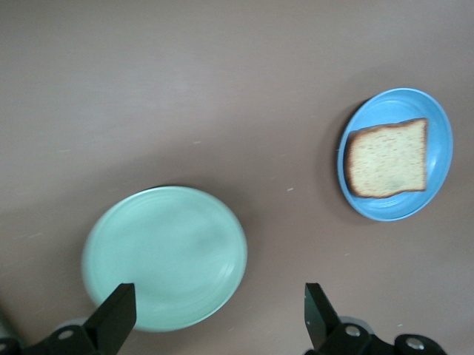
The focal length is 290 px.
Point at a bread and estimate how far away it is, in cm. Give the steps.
Pixel: (388, 159)
Edges: (382, 125), (394, 194)
Apparent span = √((394 - 382)² + (194 - 125)²) = 70 px
Physical span ≈ 11.0 cm
Distance = focal length · physical span / apparent span = 290 · 11.0 / 70 = 45.6 cm
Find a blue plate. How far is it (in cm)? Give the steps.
Pixel: (436, 159)
Edges: (364, 215), (425, 93)
Apparent span = √((425 - 364)² + (215 - 93)²) = 136 px
Physical span ≈ 20.9 cm
Distance = focal length · physical span / apparent span = 290 · 20.9 / 136 = 44.6 cm
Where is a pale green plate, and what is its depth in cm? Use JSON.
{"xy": [164, 256], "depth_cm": 39.1}
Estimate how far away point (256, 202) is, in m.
0.416
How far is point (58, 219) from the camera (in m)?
0.356
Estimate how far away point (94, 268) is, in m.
0.357
